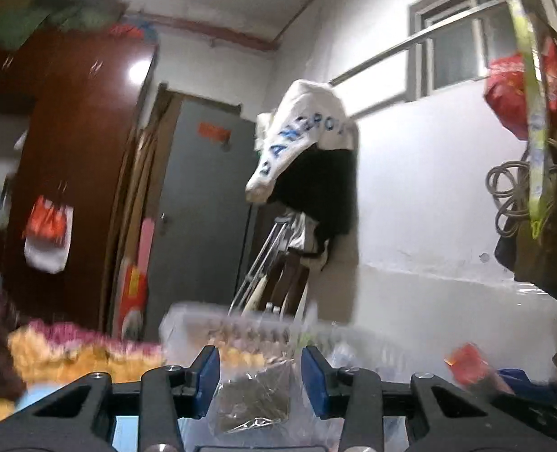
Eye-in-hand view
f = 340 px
Input: depth check: the spot at pixel (206,114) beyond the spot at pixel (136,367)? Yes or no?
Output: Yes
Input: is the spot at pixel (351,224) behind the spot at pixel (244,149) depth-wise
Yes or no?
Output: No
Input: Tell me how far it is between the spot at pixel (244,149) and the spot at pixel (221,87).
Output: 2.3 ft
